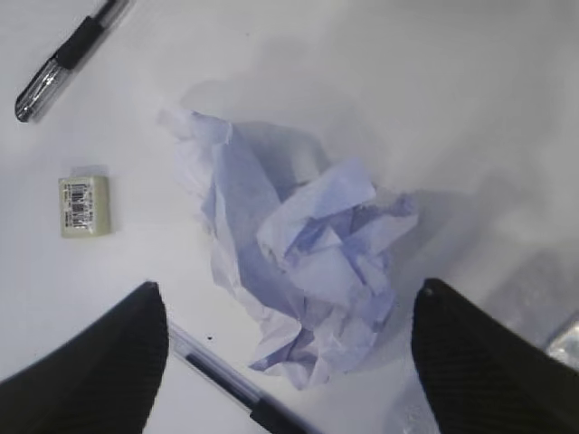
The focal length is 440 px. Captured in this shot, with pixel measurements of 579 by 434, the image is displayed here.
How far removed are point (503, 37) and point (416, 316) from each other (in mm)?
157

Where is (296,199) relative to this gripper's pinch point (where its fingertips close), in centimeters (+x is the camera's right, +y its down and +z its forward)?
(0.3, -2.6, 1.0)

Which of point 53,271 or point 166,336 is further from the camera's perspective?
point 53,271

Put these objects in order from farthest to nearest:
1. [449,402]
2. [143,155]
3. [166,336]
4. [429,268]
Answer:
[143,155], [429,268], [166,336], [449,402]

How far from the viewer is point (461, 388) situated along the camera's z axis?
0.09 meters

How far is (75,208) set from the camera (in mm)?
236

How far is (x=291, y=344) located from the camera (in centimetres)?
20.2

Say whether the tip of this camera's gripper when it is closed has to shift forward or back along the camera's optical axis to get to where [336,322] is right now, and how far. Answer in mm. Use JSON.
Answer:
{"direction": "forward", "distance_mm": 37}

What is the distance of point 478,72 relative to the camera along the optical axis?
0.695 feet

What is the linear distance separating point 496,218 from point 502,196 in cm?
1.1

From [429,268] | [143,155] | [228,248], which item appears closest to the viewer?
[228,248]

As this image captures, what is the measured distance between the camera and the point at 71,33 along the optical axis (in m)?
0.25

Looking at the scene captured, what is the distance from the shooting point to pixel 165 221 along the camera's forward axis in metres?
0.24

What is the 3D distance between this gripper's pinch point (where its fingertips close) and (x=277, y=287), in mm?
67

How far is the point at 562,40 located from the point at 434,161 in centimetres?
7.8

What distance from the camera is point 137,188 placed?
0.24 metres

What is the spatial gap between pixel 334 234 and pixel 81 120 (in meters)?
0.18

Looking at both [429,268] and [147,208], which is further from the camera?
[147,208]

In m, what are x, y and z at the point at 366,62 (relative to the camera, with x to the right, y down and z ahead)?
(0.037, -0.068, 0.221)

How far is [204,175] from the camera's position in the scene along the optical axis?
0.20 meters

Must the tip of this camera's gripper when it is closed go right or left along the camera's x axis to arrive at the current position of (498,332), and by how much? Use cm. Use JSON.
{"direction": "right", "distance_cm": 4.2}

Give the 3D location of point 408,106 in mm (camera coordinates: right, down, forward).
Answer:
(57, -46, 218)

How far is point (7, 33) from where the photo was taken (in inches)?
10.03

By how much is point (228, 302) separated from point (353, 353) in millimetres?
85

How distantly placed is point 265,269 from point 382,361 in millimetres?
83

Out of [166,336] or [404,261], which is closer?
[166,336]

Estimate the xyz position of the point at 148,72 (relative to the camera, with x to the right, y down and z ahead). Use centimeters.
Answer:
(-7.7, -6.8, 23.9)
